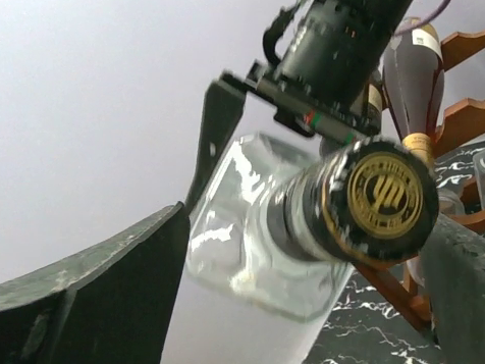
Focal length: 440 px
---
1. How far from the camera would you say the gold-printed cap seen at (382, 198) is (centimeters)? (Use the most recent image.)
Its depth is about 10.6 cm.
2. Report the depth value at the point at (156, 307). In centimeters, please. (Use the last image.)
It's about 12.7 cm away.
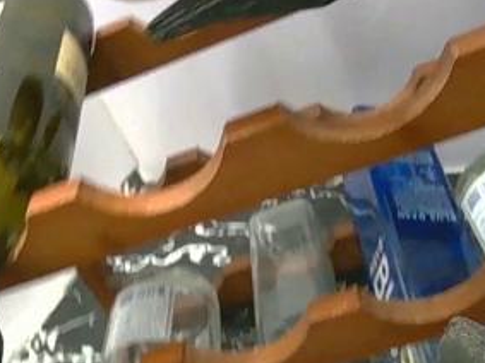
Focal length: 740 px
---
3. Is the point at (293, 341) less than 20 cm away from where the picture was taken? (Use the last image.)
no
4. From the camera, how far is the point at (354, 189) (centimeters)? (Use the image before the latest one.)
The depth is 10.6 cm.
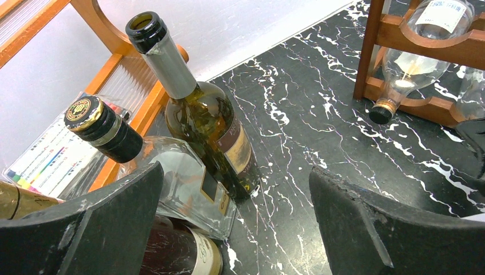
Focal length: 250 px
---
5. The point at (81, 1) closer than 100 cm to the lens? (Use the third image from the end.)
yes
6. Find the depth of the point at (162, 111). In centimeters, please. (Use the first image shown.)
About 73.2 cm from the camera.
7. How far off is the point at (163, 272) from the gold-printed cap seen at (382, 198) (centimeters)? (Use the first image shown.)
It comes to 6.7 cm.
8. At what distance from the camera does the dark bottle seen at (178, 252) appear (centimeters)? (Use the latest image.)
Close to 24.1 cm.
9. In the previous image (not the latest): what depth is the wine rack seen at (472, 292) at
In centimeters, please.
I'd estimate 36.2 cm.
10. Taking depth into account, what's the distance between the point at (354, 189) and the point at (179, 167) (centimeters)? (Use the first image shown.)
I'd say 63.6 cm.
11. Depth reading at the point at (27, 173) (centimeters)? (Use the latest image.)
I'd say 30.3 cm.
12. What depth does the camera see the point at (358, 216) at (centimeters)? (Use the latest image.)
It's roughly 8.9 cm from the lens.
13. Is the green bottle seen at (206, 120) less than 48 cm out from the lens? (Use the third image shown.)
yes
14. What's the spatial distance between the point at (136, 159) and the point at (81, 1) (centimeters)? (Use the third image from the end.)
Approximately 25.7 cm.
